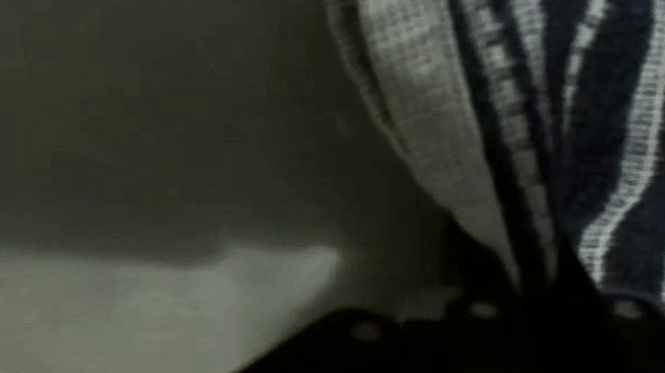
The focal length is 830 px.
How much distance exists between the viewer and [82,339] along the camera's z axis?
166 millimetres

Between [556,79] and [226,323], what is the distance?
81 millimetres

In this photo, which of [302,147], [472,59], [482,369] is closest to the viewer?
[482,369]

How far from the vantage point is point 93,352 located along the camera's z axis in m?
0.17

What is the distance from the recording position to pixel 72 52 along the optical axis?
14.8 cm

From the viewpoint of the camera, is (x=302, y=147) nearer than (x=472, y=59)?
No

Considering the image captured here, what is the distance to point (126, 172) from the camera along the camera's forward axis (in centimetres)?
15.7

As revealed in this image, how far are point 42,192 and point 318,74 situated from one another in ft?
0.18

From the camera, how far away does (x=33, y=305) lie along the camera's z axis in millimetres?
161

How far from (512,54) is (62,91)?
0.261 feet

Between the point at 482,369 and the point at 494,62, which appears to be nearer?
the point at 482,369

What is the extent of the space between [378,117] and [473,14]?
25 millimetres

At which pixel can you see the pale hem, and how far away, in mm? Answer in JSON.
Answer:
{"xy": [428, 76], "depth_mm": 142}

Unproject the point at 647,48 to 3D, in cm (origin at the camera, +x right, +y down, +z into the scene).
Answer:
(6.0, -2.6, 15.5)

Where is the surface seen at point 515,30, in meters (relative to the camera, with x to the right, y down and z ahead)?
(0.032, -0.027, 0.143)

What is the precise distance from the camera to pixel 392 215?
0.17 m

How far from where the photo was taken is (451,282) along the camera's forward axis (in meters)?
0.16

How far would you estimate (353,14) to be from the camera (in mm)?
144
